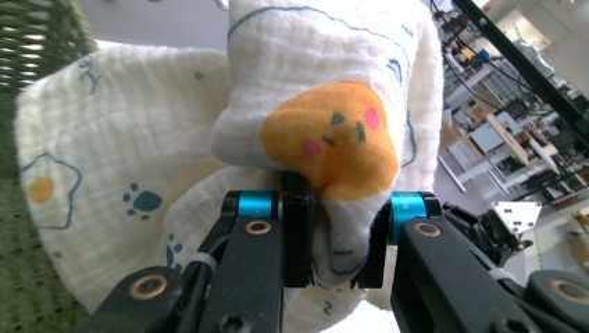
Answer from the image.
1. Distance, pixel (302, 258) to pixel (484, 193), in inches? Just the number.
171.6
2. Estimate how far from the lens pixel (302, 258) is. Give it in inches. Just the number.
3.3
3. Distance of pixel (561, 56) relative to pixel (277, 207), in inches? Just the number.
158.2
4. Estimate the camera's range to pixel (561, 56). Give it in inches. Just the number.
115.3
